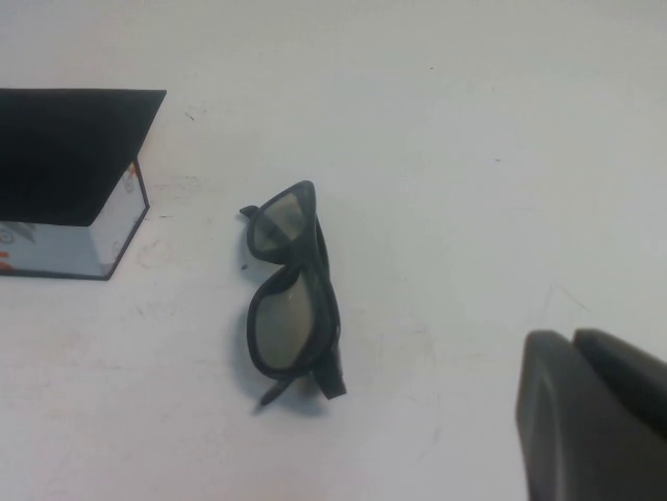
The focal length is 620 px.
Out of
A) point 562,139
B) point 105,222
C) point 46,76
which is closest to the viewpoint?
point 105,222

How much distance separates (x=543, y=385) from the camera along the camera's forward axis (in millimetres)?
102

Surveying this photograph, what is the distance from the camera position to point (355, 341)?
29.9cm

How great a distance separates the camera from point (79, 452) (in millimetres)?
258

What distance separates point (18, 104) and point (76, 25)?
0.244 m

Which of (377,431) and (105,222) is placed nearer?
(377,431)

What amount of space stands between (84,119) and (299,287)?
179 millimetres

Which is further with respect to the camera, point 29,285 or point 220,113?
point 220,113

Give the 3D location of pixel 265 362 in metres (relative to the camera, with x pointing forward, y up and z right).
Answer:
(0.284, -0.048, -0.027)

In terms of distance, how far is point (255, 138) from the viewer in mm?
444

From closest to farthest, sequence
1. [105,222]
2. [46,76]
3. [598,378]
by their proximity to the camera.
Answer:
[598,378]
[105,222]
[46,76]

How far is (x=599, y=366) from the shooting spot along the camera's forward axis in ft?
0.326

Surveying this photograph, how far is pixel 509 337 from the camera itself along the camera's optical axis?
30.0 cm

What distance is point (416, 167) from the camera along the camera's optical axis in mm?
414

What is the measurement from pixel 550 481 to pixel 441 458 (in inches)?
6.35

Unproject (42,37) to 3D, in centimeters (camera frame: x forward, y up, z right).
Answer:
(58.3, 20.3, -26.0)

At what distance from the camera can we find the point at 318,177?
40.5 centimetres

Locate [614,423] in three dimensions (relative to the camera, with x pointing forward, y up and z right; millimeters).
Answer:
(82, -21, 38)

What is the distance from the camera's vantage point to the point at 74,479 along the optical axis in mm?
248

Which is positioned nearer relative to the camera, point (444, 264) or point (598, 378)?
point (598, 378)

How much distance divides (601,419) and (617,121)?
1.404 ft

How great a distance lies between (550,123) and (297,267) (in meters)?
0.248

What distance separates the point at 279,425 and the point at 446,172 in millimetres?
215
